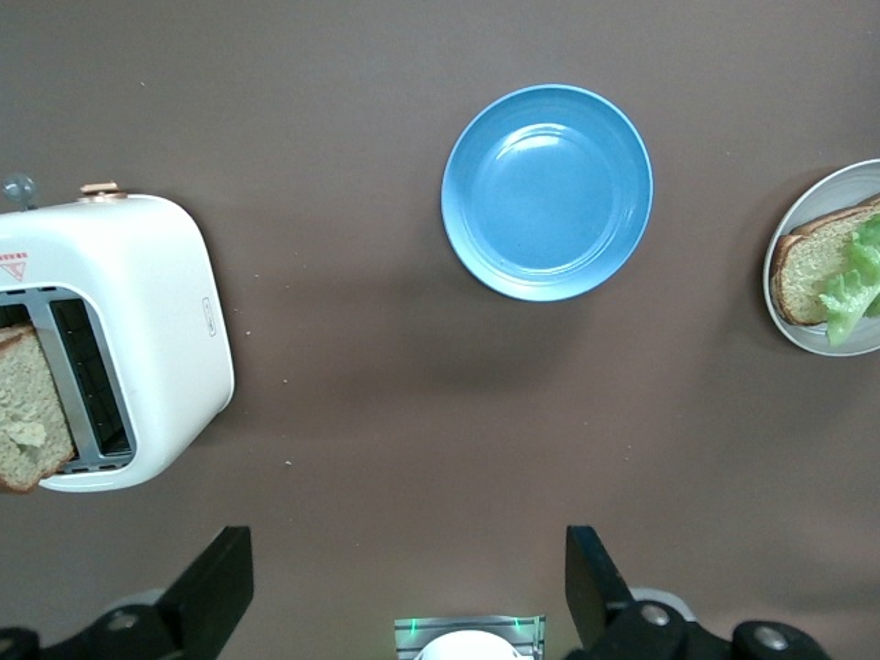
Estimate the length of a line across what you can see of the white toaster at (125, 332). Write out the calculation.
Real size ≈ 15.3 cm
Edge pixels: (45, 352), (220, 309)
Size in the image = √((220 - 45)² + (352 - 309)²) = 180 px
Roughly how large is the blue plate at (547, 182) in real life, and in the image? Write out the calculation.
Real size ≈ 19.7 cm
Edge pixels: (547, 85), (547, 300)
Size in the image = 300 - 85 = 215 px
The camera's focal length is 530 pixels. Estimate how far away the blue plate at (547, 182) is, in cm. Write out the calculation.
Depth = focal length · real size / size in the image = 530 · 19.7 / 215 = 48.6 cm
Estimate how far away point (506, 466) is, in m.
0.616
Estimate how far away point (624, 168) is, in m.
0.501
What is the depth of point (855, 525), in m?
0.654
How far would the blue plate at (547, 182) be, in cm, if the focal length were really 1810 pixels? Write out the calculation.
Depth = focal length · real size / size in the image = 1810 · 19.7 / 215 = 165.8 cm
